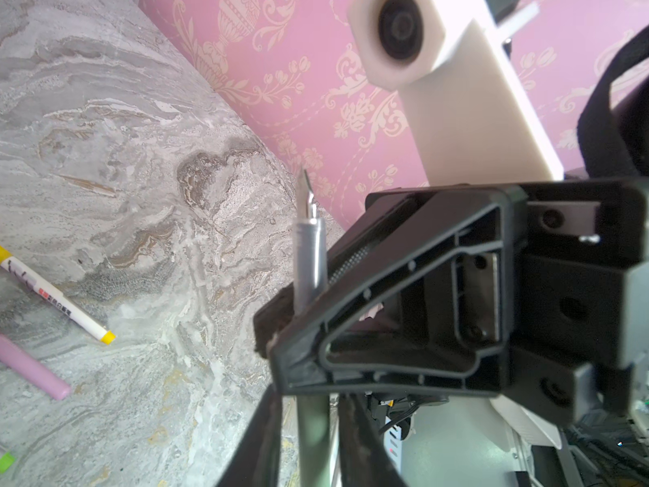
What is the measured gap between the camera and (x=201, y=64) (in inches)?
22.26

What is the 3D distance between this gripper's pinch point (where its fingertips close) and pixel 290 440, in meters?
0.275

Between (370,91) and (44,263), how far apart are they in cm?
52.5

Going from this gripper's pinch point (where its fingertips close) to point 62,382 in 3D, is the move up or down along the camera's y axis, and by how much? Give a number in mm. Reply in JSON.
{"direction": "down", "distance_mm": 51}

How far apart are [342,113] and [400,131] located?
0.119 m

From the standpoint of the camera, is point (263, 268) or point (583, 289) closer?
point (583, 289)

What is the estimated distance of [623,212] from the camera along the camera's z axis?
75 mm

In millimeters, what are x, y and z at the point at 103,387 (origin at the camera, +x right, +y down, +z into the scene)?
(-187, 114, 223)

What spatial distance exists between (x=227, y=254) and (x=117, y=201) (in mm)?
138

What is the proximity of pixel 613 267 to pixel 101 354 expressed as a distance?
1.065ft

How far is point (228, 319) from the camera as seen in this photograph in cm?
32.9

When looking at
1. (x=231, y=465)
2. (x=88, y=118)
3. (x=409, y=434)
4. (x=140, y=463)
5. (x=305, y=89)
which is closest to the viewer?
(x=231, y=465)

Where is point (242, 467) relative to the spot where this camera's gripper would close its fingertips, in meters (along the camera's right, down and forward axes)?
(-0.013, -0.003, -0.034)

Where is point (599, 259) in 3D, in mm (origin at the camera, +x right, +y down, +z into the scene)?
(76, 4, 80)

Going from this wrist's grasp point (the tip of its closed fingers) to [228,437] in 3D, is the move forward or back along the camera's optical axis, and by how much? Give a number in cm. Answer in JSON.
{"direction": "forward", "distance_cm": 17.8}

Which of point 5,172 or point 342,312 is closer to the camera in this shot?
point 342,312

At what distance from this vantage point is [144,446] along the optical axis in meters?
0.225

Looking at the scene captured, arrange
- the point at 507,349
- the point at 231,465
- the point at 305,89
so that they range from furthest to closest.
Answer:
the point at 305,89 > the point at 507,349 > the point at 231,465

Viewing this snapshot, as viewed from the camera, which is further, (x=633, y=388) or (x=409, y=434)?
(x=409, y=434)

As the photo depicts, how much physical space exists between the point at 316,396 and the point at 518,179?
10.2 centimetres

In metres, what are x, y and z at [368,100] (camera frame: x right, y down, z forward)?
(0.084, -0.257, 0.526)

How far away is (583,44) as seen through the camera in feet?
1.346

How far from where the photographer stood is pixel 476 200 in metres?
0.085

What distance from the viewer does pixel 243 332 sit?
33.3cm

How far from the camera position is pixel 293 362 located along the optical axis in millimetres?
77

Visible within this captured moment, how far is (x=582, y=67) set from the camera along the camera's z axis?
0.423 m

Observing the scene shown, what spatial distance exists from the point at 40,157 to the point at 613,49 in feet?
2.415
